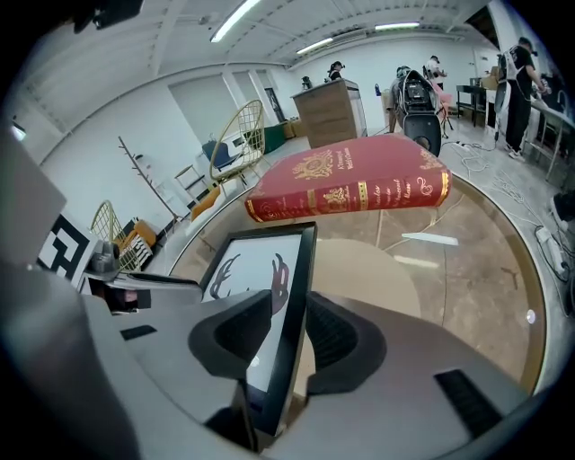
Do you see a red book anywhere? (Y/N)
Y
Identify whichever of the surface at <248, 119> and the surface at <383, 288> lies farther from the camera. Tell me briefly.
Looks like the surface at <248, 119>.
